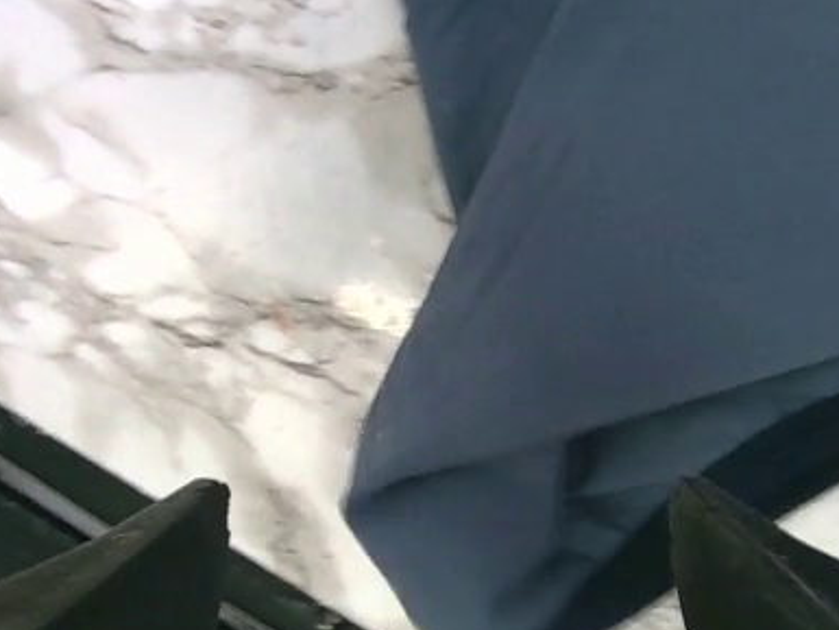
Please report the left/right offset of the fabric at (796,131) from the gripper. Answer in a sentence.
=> That's 9.4 centimeters right.
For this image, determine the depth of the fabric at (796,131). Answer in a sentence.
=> It's 23.5 centimeters away.
